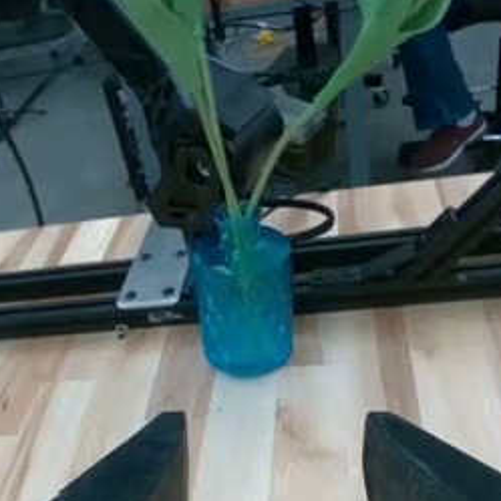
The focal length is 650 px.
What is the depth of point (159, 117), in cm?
41.3
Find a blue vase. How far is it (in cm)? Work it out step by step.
Position in the image: (242, 284)
Endpoints: (239, 221), (246, 376)
Size in pixels = √((246 - 239)² + (376 - 221)²) = 155 px
Physical size ≈ 10.3 cm
Distance = focal length × physical size / size in pixels = 650 × 10.3 / 155 = 43.2 cm
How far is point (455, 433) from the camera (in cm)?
37.1
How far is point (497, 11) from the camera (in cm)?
191.7
